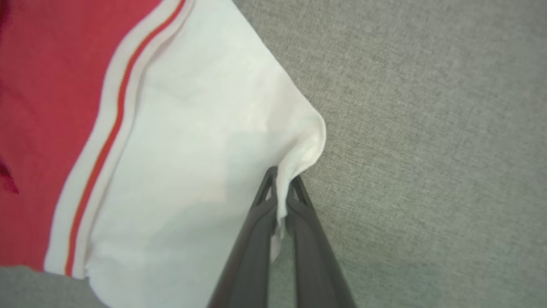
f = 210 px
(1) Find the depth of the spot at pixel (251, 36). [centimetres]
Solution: Close to 9.7 centimetres.
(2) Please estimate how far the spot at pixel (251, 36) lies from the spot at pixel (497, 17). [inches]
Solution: Straight line: 5.2 inches.
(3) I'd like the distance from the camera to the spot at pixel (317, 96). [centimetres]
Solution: I'd say 9.9 centimetres.
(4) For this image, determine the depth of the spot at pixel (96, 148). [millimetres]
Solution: That's 93 millimetres.
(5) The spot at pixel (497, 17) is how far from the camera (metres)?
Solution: Its depth is about 0.103 metres.
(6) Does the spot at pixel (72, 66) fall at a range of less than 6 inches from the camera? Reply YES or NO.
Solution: YES
